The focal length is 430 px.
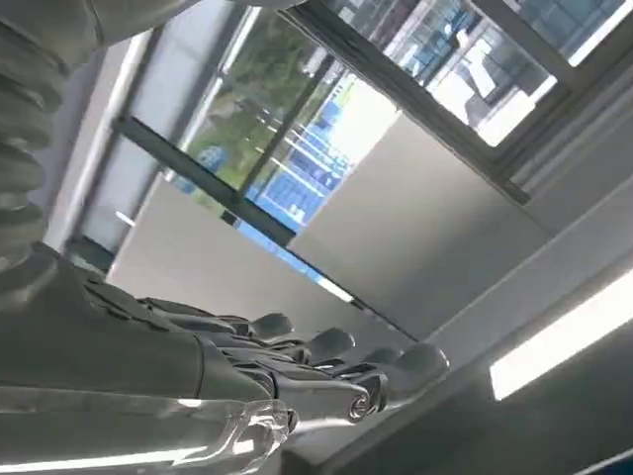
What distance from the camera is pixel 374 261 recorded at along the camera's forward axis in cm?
302.4

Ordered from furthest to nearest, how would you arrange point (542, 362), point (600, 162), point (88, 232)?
point (88, 232) > point (600, 162) > point (542, 362)

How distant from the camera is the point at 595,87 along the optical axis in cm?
226.0

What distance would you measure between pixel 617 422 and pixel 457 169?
1.590 meters

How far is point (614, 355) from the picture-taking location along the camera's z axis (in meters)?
2.224

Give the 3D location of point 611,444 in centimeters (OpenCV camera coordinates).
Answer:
(144.1, 101.3, 199.3)

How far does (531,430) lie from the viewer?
95.21 inches

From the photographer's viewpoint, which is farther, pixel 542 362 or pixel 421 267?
pixel 421 267

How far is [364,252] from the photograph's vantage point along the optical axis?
3.010m

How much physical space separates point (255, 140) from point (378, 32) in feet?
3.494

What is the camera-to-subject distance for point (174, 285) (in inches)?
134.86

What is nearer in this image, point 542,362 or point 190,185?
point 542,362

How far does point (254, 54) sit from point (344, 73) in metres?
0.580

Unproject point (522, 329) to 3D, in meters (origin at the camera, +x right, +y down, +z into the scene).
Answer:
(1.417, 0.629, 2.859)

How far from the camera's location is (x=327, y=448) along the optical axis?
3.862 meters

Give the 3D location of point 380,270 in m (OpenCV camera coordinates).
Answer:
(0.459, 0.237, 3.050)

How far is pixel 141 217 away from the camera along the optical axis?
3.174m

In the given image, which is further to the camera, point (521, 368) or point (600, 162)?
point (600, 162)

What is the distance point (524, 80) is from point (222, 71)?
1.867 meters

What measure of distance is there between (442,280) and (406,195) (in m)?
0.703

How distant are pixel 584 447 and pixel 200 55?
3160 mm

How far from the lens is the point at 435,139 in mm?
2556

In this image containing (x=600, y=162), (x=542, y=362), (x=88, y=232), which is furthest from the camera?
(x=88, y=232)
